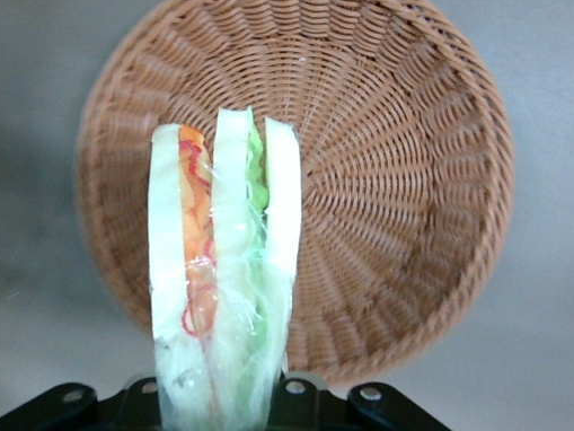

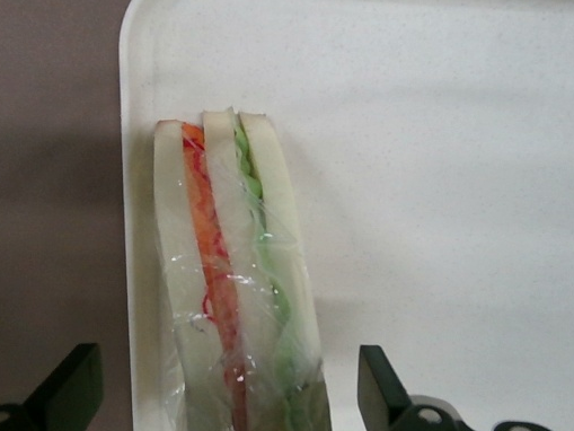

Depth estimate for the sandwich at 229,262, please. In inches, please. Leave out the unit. 5.5
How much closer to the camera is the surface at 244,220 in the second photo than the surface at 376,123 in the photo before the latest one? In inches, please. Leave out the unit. 7.0
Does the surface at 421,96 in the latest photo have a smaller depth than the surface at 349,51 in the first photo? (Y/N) Y
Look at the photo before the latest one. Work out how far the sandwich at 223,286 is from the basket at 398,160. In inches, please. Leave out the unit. 9.5
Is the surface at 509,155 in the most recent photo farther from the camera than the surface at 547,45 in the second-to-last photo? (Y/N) N
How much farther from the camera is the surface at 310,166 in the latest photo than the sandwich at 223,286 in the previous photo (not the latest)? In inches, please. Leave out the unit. 2.9
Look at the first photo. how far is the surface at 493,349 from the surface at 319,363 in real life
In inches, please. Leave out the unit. 6.1
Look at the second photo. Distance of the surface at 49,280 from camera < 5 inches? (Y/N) N
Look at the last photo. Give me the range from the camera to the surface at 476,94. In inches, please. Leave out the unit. 7.3
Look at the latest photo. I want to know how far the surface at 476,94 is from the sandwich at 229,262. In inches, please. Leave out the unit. 5.0
